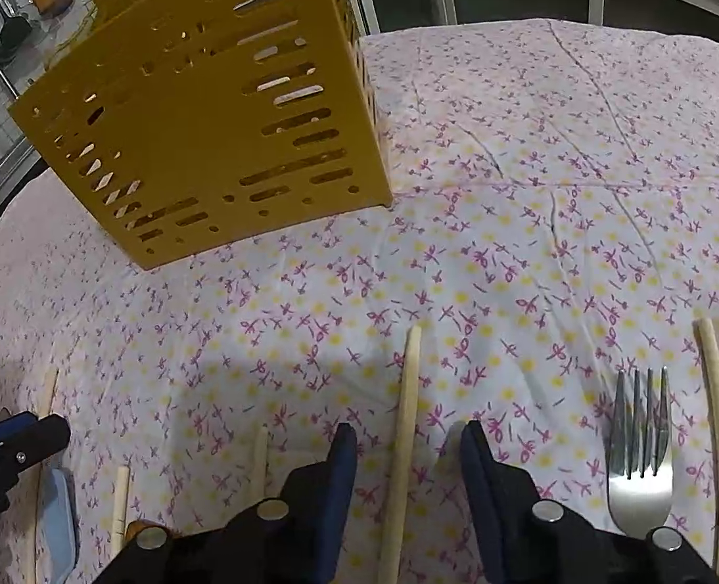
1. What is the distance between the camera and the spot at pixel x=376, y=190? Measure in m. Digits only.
0.182
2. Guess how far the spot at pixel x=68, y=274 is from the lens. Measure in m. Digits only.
0.246
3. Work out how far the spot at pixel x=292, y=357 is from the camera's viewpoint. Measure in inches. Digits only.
6.1
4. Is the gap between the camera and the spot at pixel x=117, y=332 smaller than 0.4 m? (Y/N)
Y
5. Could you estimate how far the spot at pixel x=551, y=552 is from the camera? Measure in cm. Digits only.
6.0
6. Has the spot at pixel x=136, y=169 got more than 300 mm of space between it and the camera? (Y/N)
N
